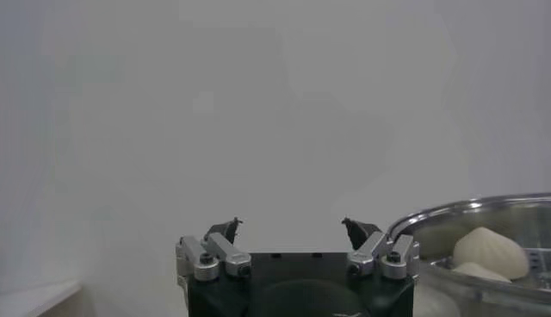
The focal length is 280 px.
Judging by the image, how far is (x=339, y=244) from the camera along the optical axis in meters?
0.600

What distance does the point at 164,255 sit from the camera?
2.000 feet

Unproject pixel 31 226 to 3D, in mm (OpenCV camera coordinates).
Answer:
(-536, 147, 612)

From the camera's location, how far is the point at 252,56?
578mm

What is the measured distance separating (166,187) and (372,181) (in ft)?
1.421

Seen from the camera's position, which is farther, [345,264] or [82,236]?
[82,236]

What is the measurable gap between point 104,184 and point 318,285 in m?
0.604

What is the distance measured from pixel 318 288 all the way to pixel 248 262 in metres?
0.040

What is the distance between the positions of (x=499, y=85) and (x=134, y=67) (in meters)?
0.753

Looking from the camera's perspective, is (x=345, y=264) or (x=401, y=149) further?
(x=401, y=149)

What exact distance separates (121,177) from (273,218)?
33.5 centimetres

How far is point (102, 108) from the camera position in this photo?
59.1cm

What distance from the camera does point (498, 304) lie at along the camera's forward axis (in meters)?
0.195

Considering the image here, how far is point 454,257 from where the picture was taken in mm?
358

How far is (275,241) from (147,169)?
312 mm

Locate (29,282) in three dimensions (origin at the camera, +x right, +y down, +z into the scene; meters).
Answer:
(-0.547, 0.272, 0.622)

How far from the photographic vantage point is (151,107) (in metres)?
0.589

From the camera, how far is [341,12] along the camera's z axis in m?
0.569

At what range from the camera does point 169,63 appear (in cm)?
58.3

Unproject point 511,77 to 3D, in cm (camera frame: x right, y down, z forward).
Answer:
(48.0, -16.8, 57.3)

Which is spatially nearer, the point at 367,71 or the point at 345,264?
the point at 345,264
